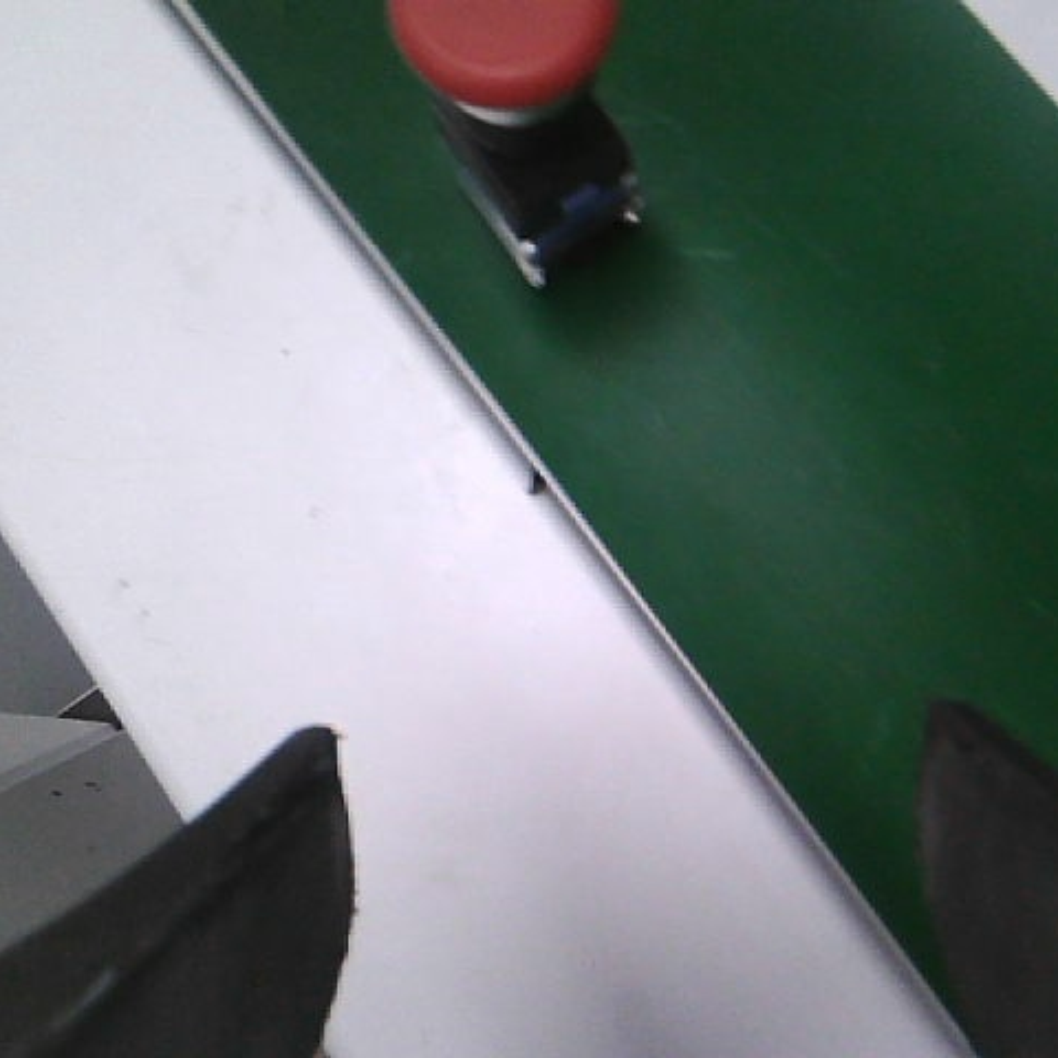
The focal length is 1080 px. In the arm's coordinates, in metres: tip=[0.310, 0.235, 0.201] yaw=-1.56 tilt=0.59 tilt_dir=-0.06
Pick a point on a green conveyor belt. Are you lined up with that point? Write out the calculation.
Green conveyor belt: pixel (911, 417)
Going straight down, the gripper lands at: (619, 774)
Offset right in the picture ≈ 0.066 m
Offset up in the picture ≈ 0.077 m
Picture right, in the arm's axes = (cos(yaw), sin(yaw)) = (cos(-1.56), sin(-1.56)) = (0.011, -1.000)
Picture up, in the arm's axes = (-sin(yaw), cos(yaw)) = (1.000, 0.011)
Move = offset right × picture right + offset up × picture up = 0.066 × (0.011, -1.000) + 0.077 × (1.000, 0.011) = (0.078, -0.065) m
Goal = tip + move = (0.310, 0.235) + (0.078, -0.065) = (0.388, 0.170) m
Length of the move = √(0.078² + (-0.065)²) = 0.102 m
Lined up (within 0.02 m)? 0.102 ≥ 0.02, so no
